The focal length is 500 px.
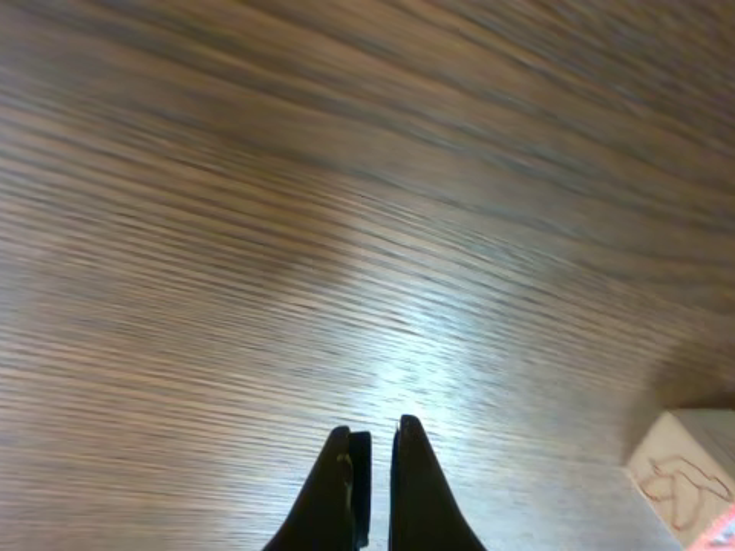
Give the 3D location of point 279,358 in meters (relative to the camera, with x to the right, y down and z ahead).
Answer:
(-0.020, 0.019, 0.114)

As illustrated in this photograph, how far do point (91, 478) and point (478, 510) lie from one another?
0.118 meters

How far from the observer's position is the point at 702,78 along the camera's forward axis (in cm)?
9.9

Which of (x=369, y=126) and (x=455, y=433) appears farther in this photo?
(x=455, y=433)

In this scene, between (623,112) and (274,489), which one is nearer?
(623,112)

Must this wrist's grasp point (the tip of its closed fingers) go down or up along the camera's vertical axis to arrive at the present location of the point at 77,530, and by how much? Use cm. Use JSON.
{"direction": "down", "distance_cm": 3.5}

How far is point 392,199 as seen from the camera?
0.324 feet

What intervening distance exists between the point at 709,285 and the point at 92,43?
0.147 metres

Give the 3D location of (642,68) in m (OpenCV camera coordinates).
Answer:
(0.053, -0.040, 0.095)

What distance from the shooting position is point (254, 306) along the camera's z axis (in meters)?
0.105

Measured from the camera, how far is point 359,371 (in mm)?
121

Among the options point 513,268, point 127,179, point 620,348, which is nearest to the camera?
point 127,179

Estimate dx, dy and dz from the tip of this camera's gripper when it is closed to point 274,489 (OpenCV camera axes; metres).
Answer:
(-0.024, 0.026, 0.044)

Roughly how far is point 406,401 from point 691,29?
101 millimetres

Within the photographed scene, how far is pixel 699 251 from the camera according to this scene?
12.2 cm

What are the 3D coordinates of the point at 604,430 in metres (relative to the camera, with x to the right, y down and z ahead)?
(0.074, 0.048, 0.155)

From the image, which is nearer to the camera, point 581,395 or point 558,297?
point 558,297

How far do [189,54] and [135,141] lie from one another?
0.017 m

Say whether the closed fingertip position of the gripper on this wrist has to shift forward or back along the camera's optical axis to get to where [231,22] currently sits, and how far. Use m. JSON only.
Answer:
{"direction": "back", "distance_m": 0.018}

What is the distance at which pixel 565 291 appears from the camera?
0.396 ft

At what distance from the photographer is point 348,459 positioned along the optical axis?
0.080m

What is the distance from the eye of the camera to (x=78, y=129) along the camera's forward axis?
0.081 meters

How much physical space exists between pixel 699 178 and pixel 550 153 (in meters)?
0.039

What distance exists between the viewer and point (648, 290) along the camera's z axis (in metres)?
0.126

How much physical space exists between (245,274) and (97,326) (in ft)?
0.106

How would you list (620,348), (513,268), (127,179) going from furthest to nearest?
(620,348), (513,268), (127,179)

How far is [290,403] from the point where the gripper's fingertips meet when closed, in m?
0.032
